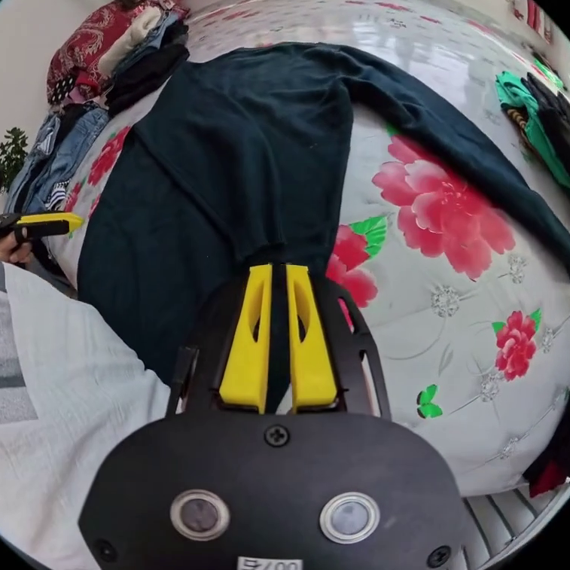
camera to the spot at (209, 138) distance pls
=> 274 millimeters.
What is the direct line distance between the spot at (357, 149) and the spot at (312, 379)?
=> 276 millimeters.
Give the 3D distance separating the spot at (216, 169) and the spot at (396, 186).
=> 239 millimeters.
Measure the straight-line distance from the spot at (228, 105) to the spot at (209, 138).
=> 84 millimeters.
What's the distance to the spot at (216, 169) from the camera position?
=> 260 millimeters.
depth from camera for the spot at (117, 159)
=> 343 millimeters.
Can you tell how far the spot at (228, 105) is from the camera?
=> 281 millimeters.
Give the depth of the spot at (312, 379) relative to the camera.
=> 66 millimeters.
